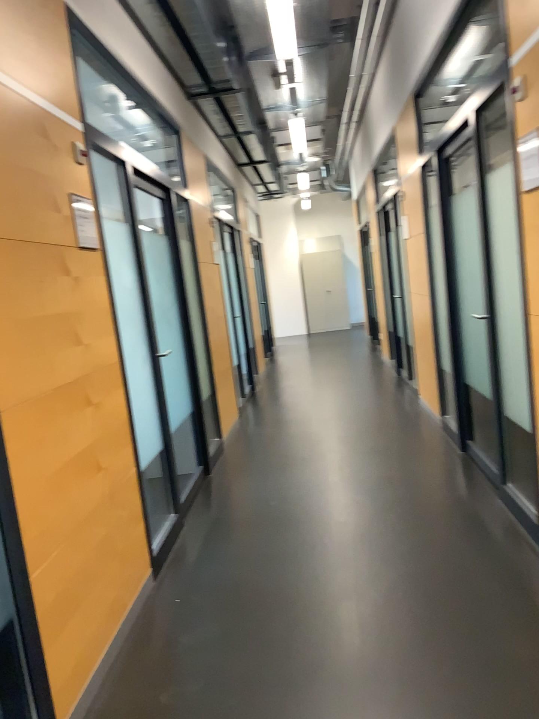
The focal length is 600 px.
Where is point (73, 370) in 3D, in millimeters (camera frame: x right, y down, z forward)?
(-728, 49, 2207)

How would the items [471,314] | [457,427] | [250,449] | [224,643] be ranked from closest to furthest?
[224,643], [471,314], [457,427], [250,449]

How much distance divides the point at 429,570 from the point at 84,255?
6.55 feet

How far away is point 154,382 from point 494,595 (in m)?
1.99

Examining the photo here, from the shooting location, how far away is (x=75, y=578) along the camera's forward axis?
2.04m

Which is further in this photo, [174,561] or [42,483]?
[174,561]

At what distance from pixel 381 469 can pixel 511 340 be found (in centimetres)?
150

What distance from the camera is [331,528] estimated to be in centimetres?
319

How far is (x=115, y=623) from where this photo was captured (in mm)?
2348

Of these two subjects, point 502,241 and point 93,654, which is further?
point 502,241

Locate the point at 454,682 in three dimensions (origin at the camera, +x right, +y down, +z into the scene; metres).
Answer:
(0.60, 1.05, 1.93)

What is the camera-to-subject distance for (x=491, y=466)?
340 centimetres

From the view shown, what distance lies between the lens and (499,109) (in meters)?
2.82

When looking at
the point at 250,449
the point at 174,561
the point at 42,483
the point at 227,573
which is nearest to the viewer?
the point at 42,483

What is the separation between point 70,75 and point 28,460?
5.41 feet

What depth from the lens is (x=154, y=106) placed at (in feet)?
13.6

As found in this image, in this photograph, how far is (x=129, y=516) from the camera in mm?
2637

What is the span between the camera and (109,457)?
8.15 ft

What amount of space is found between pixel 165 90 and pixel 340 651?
3695 mm

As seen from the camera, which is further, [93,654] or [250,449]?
[250,449]

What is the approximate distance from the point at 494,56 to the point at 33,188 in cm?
212

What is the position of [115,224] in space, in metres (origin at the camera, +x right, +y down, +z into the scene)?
(-0.78, -0.67, 3.02)

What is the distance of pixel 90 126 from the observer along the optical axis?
8.83ft
